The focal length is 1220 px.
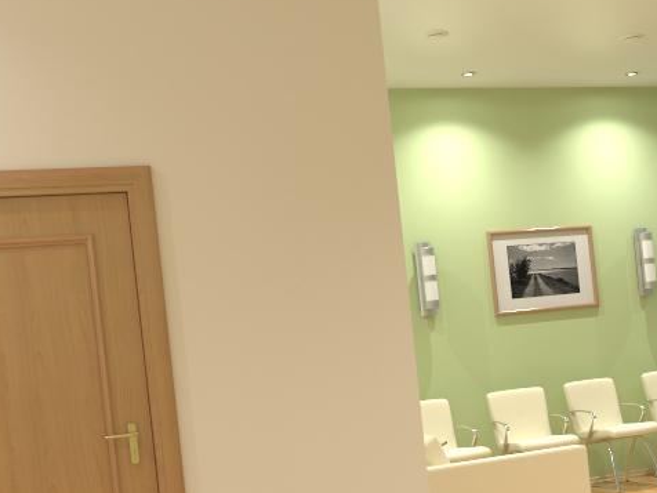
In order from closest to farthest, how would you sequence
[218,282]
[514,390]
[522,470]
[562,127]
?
1. [218,282]
2. [522,470]
3. [514,390]
4. [562,127]

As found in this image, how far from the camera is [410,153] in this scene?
32.1ft

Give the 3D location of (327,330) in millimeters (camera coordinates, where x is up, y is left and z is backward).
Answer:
(-347, 2, -5054)

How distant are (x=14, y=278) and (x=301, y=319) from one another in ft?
3.66

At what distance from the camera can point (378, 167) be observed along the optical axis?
5.22m

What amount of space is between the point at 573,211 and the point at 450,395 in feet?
6.32

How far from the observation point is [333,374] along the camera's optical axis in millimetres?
5042

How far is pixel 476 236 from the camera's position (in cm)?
991

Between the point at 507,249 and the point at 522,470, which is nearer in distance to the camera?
the point at 522,470

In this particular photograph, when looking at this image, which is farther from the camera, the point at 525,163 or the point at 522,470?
the point at 525,163

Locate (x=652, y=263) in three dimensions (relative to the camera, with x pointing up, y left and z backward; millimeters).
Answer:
(-132, -2761, -10283)

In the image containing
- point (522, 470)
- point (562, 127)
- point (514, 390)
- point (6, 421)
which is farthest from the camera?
point (562, 127)

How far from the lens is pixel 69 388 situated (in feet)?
15.4

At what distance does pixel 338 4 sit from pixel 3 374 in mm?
2028

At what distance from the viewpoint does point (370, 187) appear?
5194mm

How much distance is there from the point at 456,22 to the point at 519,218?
2520 mm

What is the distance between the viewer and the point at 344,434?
503 centimetres

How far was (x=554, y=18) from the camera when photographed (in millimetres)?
8075

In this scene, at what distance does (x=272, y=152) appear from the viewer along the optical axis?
507cm

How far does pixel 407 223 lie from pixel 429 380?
126 cm

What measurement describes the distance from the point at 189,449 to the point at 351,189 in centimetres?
126

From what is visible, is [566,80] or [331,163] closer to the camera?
[331,163]

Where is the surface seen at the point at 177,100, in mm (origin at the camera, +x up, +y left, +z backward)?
(568, 586, -4960)
